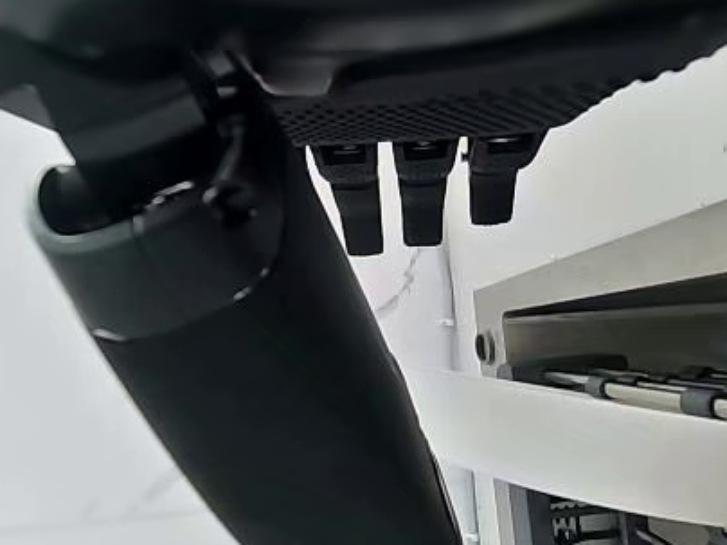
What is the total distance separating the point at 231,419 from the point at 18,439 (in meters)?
0.516

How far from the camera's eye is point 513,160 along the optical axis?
130mm

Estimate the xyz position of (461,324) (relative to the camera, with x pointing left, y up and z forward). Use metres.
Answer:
(-0.090, -0.048, 0.497)

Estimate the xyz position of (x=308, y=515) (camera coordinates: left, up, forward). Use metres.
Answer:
(0.007, -0.032, 0.071)

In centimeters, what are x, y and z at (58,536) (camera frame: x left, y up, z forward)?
(26.8, -23.2, 46.6)

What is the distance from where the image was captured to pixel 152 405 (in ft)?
0.210

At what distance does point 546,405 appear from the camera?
15.7cm

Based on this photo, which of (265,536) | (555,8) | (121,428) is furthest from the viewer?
(121,428)

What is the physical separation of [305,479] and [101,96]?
0.161 ft

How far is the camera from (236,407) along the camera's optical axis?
0.206 feet

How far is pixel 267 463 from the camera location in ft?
0.218

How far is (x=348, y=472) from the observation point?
0.226 feet

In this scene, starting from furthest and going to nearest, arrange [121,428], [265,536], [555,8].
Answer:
[121,428]
[265,536]
[555,8]

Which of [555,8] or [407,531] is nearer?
[555,8]

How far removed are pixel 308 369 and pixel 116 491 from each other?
1.637ft

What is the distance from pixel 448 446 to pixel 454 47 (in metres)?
0.147

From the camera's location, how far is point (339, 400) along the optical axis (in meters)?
0.066

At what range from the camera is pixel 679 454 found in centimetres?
14.3

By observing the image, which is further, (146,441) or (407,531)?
(146,441)

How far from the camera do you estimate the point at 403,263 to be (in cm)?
50.5

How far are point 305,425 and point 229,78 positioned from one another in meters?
0.040

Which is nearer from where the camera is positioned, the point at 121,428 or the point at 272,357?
the point at 272,357

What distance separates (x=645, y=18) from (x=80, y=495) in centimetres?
55.0
